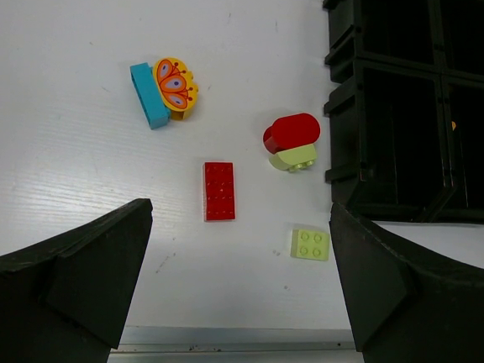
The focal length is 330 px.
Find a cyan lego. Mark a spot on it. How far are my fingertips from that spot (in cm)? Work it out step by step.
Where the fingertips would meet: at (238, 209), depth ≈ 14.9 cm
Cyan lego: at (157, 113), depth ≈ 34.4 cm
Forward = object depth - fingertip depth = 34.4 - 14.9 = 19.5 cm
Right of the fingertips ≈ -9.3 cm
Down from the fingertips ≈ -7.7 cm
Distance = √(forward² + right² + down²) = √(19.5² + (-9.3)² + (-7.7)²) = 22.9 cm
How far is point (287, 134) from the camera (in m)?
0.380
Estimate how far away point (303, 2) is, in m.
0.460
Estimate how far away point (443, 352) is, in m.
0.065
